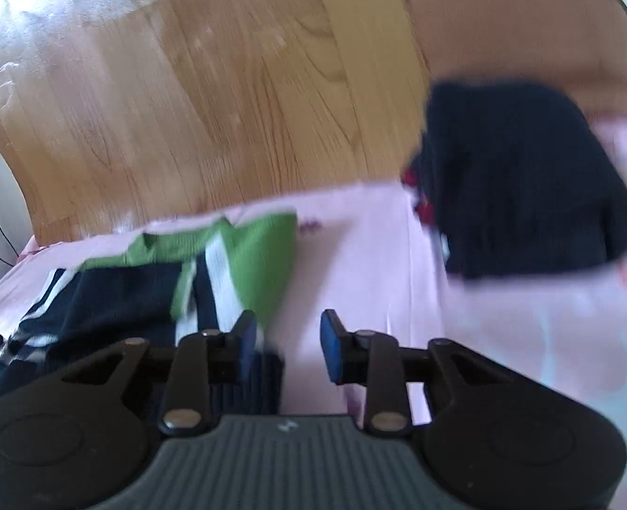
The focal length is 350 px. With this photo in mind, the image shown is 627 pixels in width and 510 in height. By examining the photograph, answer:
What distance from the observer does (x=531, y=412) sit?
5.3 centimetres

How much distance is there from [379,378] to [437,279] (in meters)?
0.206

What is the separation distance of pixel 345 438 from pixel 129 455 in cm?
3.6

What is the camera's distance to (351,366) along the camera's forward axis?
0.314ft

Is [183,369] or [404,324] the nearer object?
[183,369]

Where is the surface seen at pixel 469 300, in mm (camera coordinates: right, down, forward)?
(112, 33, 231)

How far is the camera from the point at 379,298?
0.890 ft

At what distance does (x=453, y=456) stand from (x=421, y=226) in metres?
0.291

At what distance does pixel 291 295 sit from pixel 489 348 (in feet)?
0.580

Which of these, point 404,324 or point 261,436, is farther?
point 404,324

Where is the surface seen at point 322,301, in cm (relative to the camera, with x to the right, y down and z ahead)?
(0.8, 3.9, 29.1)

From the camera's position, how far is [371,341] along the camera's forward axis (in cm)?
9.9

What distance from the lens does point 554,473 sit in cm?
3.7

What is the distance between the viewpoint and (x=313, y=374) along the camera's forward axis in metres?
0.228

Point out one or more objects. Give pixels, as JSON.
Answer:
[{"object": "brown cushion", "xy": [518, 33]}, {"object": "sweater", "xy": [143, 296]}]

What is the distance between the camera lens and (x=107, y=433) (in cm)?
4.6

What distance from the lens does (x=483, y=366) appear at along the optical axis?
78 mm
